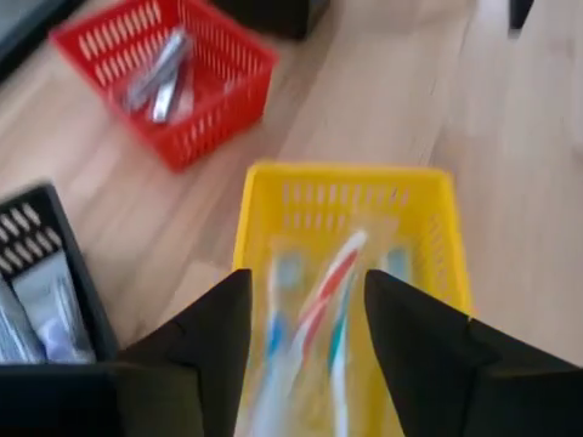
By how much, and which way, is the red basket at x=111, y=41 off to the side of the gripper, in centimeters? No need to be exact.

Left: 15 cm.

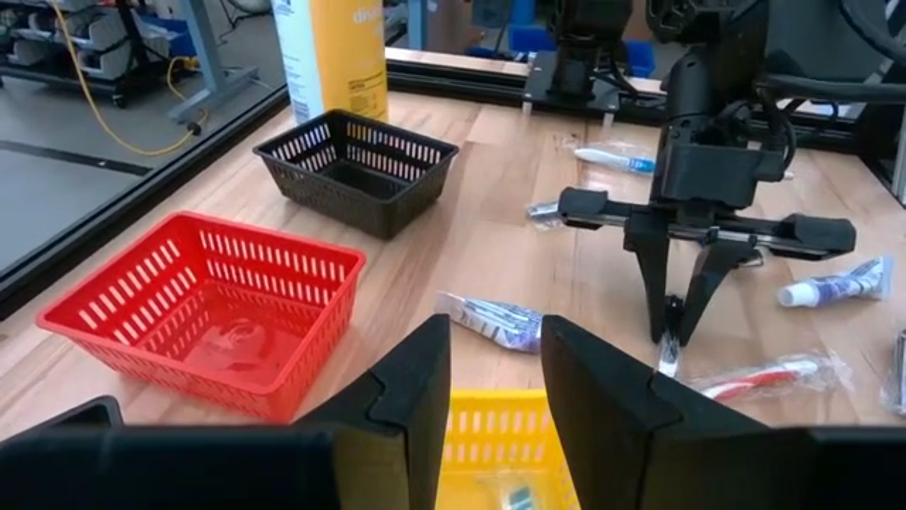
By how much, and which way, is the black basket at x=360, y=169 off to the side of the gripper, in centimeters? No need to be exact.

Left: 11 cm.

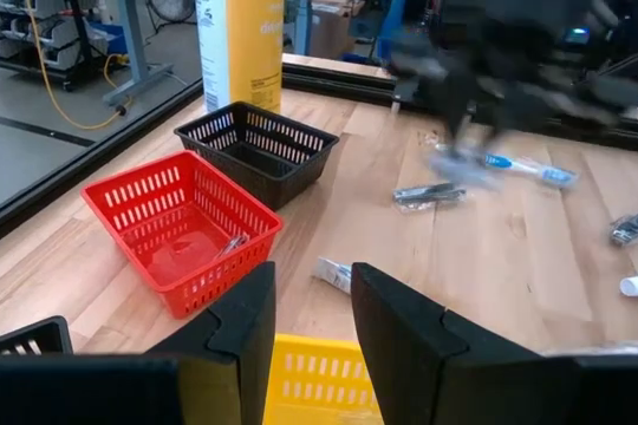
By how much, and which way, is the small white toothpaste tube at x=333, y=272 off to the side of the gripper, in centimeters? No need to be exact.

Right: 3 cm.

